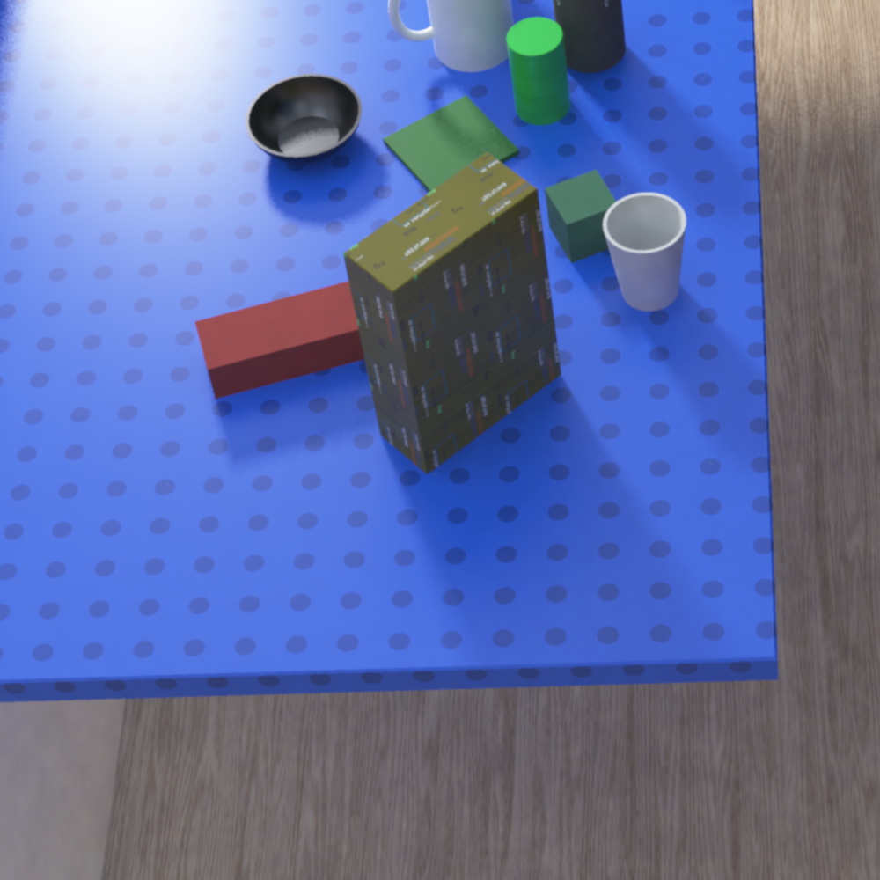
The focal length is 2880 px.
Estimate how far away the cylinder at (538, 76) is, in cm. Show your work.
Physical size ≈ 9.6 cm
Endpoints: (532, 17), (544, 124)
Apparent size = √((544 - 532)² + (124 - 17)²) = 108 px
Depth = focal length · physical size / apparent size = 2880 · 9.6 / 108 = 256.0 cm
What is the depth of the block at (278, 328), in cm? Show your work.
Physical size ≈ 6.7 cm
Endpoints: (271, 301), (291, 377)
Apparent size = √((291 - 271)² + (377 - 301)²) = 79 px
Depth = focal length · physical size / apparent size = 2880 · 6.7 / 79 = 244.3 cm
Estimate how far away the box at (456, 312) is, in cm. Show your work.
Physical size ≈ 16.1 cm
Endpoints: (359, 333), (550, 293)
Apparent size = √((550 - 359)² + (333 - 293)²) = 195 px
Depth = focal length · physical size / apparent size = 2880 · 16.1 / 195 = 237.8 cm
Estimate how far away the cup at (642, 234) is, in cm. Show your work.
Physical size ≈ 9.6 cm
Endpoints: (635, 308), (647, 193)
Apparent size = √((647 - 635)² + (308 - 193)²) = 116 px
Depth = focal length · physical size / apparent size = 2880 · 9.6 / 116 = 238.3 cm
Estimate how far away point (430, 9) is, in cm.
258.1
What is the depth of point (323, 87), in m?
2.588
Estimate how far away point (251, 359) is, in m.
2.373
